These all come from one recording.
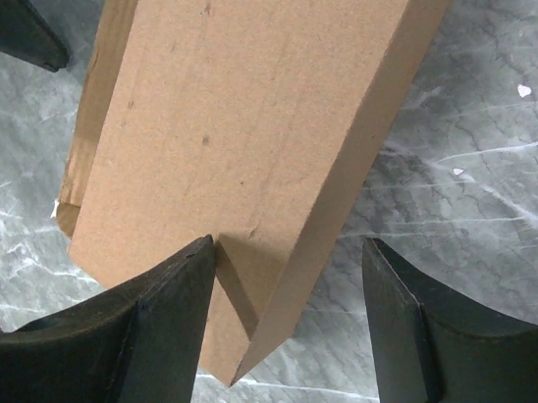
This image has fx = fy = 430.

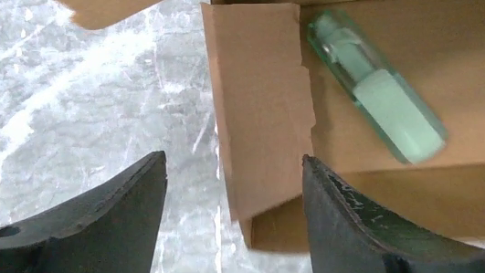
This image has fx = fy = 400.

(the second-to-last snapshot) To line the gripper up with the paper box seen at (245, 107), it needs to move 1.4 cm left.
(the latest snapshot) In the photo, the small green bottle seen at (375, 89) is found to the right of the gripper.
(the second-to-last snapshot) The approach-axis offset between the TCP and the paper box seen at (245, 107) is 2.7 cm.
